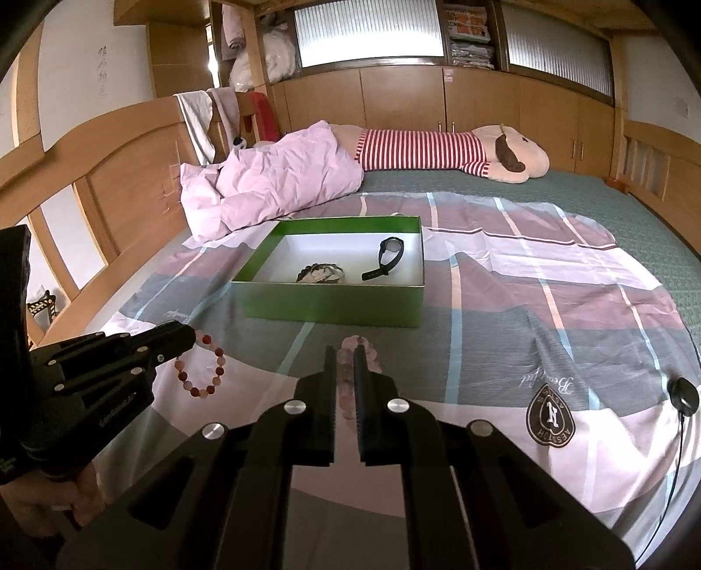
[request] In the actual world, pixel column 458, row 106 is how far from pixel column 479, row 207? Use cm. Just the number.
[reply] 72.2
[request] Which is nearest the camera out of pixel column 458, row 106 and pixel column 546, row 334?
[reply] pixel column 546, row 334
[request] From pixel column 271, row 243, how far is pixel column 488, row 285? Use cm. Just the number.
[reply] 38.8
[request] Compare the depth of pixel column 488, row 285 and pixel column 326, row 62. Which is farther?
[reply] pixel column 326, row 62
